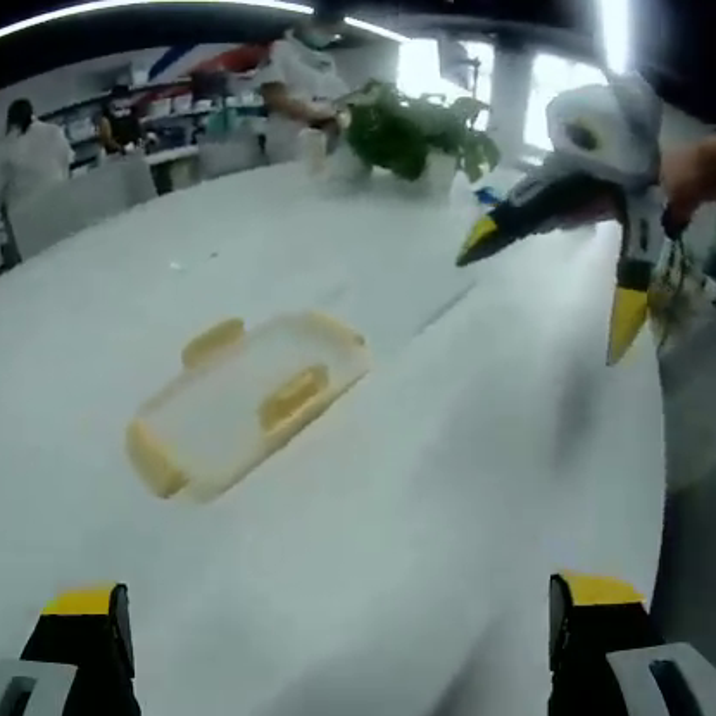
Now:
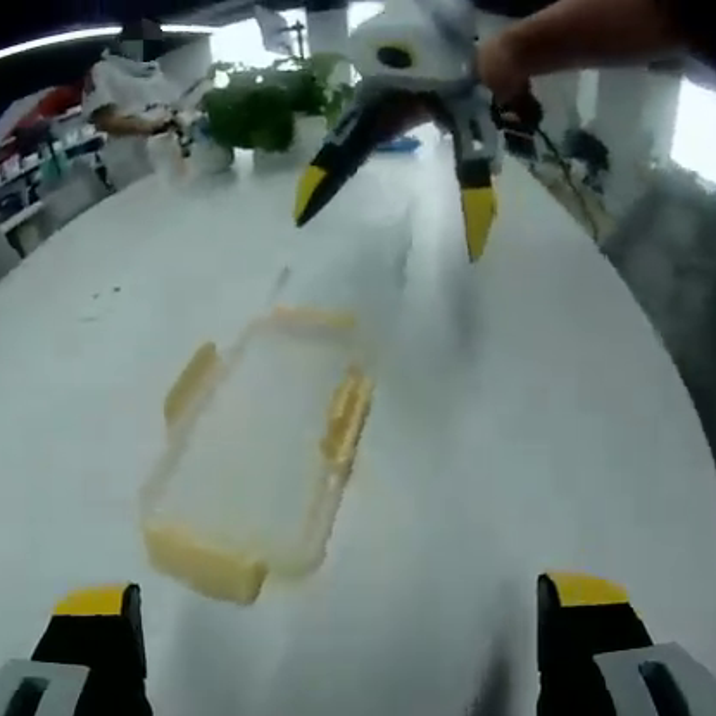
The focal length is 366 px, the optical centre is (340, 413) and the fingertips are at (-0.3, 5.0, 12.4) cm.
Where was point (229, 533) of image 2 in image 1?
[180, 448]
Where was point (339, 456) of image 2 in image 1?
[275, 428]
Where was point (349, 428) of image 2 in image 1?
[292, 411]
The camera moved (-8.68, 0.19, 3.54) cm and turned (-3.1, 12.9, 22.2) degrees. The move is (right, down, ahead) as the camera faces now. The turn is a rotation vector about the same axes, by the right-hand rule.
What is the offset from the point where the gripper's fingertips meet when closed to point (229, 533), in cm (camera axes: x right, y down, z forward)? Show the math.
In image 1: (180, 448)
Lens distortion: small
Without the rotation = (180, 448) rotated by (3.1, -12.9, -22.2) degrees = (99, 514)
Shift in x = 99 - 229 = -130 px
Pixels from centre = 99 - 340 = -241 px
Depth = (focal length * move right - pixels from centre * move ahead) / shift = (366 * (-8.68) - (-241) * 3.54) / (-130) = (-3176.88 - (-853.14)) / (-130) = -2323.74 / (-130) = 17.9 cm
Right of the camera ≈ -5.8 cm
Down from the camera ≈ 6.3 cm
From the fingertips = (right, down, depth) - fingertips = (-5.8, 6.3, 17.9) - (-0.3, 5.0, 12.4) = (-5.5, 1.3, 5.5) cm
Between the fingers? no
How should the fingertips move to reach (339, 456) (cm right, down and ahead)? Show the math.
In image 1: (275, 428)
Lens distortion: small
Without the rotation = (275, 428) rotated by (3.1, -12.9, -22.2) degrees = (195, 450)
Shift in x = 195 - 339 = -144 px
Pixels from centre = 195 - 340 = -145 px
Depth = (focal length * move right - pixels from centre * move ahead) / shift = (366 * (-8.68) - (-145) * 3.54) / (-144) = (-3176.88 - (-513.3)) / (-144) = -2663.58 / (-144) = 18.5 cm
Right of the camera = (x - centre x) * depth / focal length = (339 - 340) * 18.5 / 366 = -0.1 cm
Down from the camera = (y - centre y) * depth / focal length = (456 - 413) * 18.5 / 366 = 2.2 cm
From the fingertips = (right, down, depth) - fingertips = (-0.1, 2.2, 18.5) - (-0.3, 5.0, 12.4) = (0.2, -2.8, 6.1) cm
Between the fingers? no
